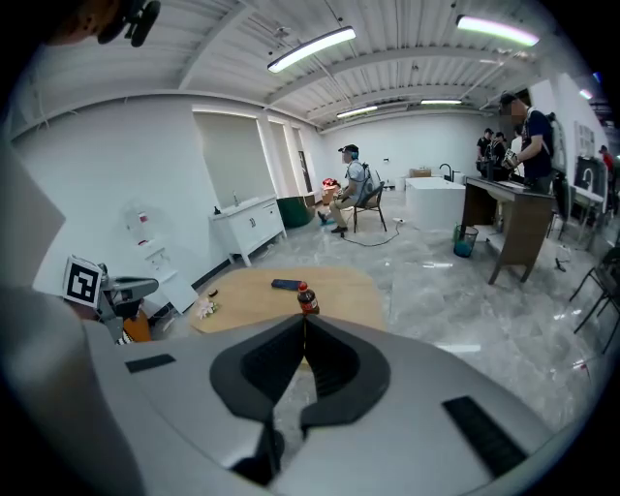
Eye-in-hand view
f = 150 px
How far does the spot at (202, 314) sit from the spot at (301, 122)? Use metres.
5.33 m

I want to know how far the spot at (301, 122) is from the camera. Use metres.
3.84 m

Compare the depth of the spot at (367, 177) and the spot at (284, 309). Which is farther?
the spot at (367, 177)

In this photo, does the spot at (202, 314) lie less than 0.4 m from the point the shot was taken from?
no

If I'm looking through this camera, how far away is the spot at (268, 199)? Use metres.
2.24 m

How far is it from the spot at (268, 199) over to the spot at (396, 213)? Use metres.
2.33 m

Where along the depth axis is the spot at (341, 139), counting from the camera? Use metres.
4.61 m

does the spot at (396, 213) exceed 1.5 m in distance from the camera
yes

